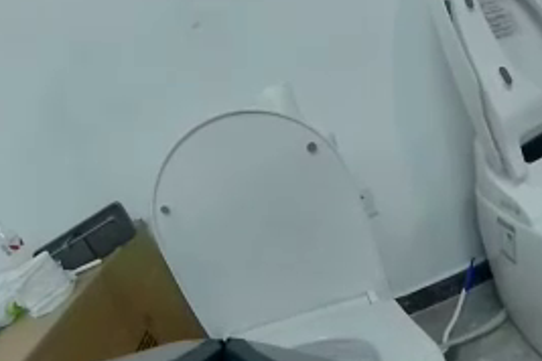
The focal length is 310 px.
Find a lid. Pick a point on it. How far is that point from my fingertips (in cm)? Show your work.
Where the fingertips would meet: at (213, 336), depth ≈ 10.7 cm
Lid: at (260, 220), depth ≈ 51.8 cm
Forward = object depth - fingertip depth = 51.8 - 10.7 = 41.1 cm
Right of the fingertips ≈ 5.6 cm
Down from the fingertips ≈ -0.6 cm
Distance = √(forward² + right² + down²) = √(41.1² + 5.6² + (-0.6)²) = 41.5 cm
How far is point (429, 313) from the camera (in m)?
0.874
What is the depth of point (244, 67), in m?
0.735
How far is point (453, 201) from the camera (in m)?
0.785
